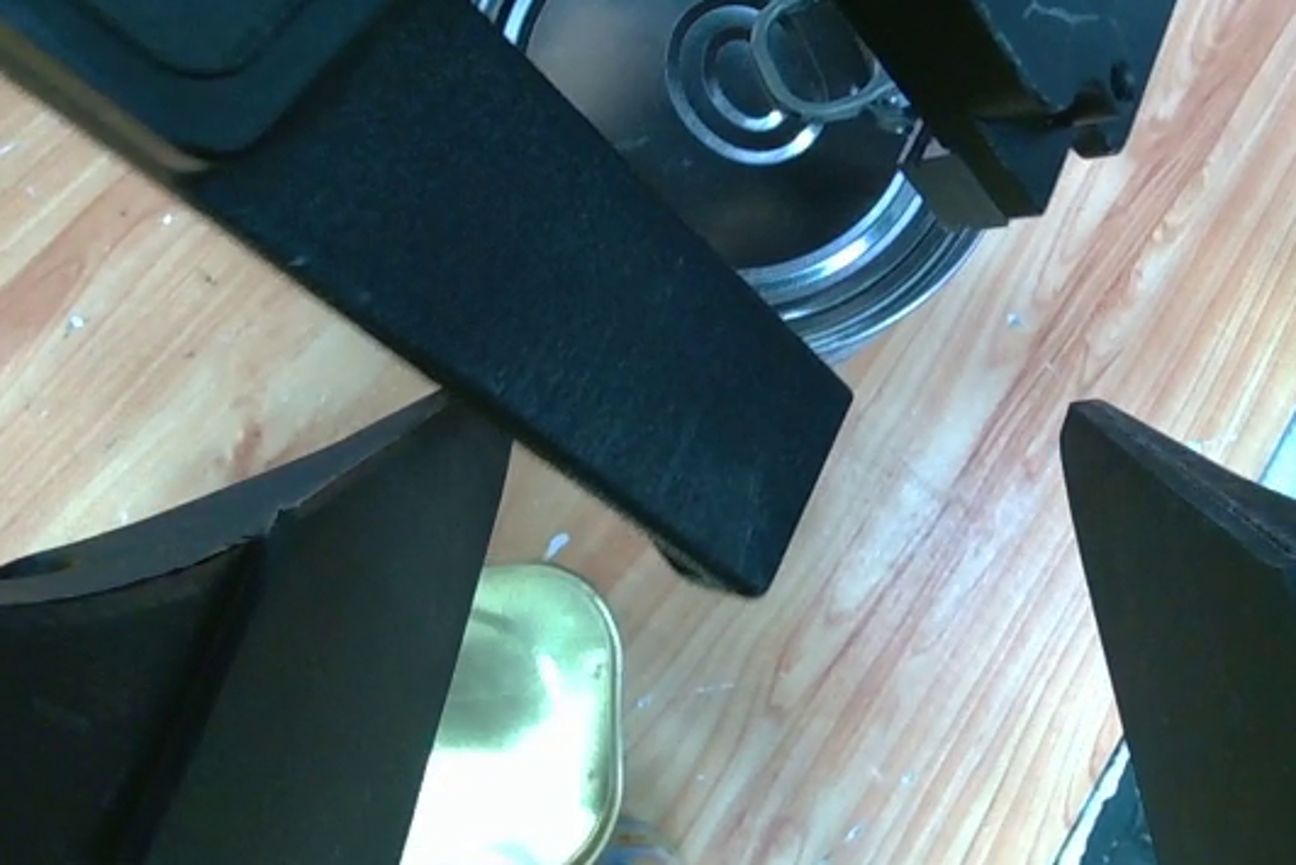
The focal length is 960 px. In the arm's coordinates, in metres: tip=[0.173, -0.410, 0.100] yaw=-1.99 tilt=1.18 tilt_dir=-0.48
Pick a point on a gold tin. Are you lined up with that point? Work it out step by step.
Gold tin: at (532, 700)
Going straight down, the gripper lands at: (736, 473)
Gap right in the image ~ -0.038 m
Gap up in the image ~ -0.047 m
Image right, in the arm's axes = (cos(yaw), sin(yaw)) = (cos(-1.99), sin(-1.99)) = (-0.407, -0.913)
Image up, in the arm's axes = (-sin(yaw), cos(yaw)) = (0.913, -0.407)
Move = gap right * image right + gap up * image up = -0.038 * (-0.407, -0.913) + (-0.047) * (0.913, -0.407) = (-0.027, 0.054) m
Goal = tip + move = (0.173, -0.410) + (-0.027, 0.054) = (0.146, -0.356) m
Length of the move = sqrt((-0.027)**2 + 0.054**2) = 0.060 m
Lined up (within 0.02 m)? 0.060 >= 0.02, so no
